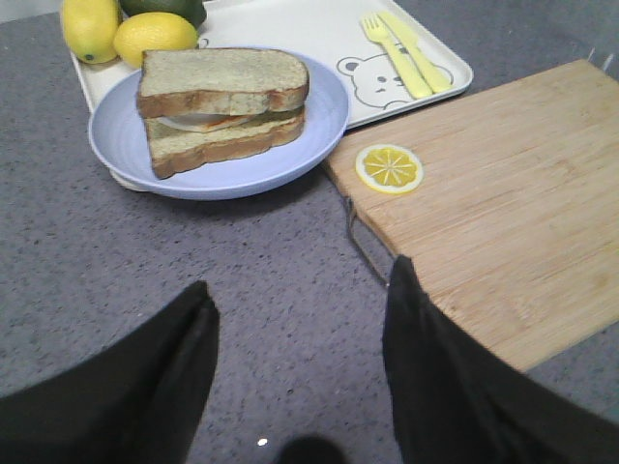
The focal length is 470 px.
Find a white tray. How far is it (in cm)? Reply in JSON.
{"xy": [321, 29], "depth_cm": 57.4}
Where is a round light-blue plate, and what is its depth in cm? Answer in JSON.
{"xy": [117, 135], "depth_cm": 42.2}
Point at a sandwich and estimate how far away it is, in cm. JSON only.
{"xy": [214, 105], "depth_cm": 37.2}
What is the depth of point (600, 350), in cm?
32.8
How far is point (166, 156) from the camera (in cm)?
38.0
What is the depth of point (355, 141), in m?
0.429
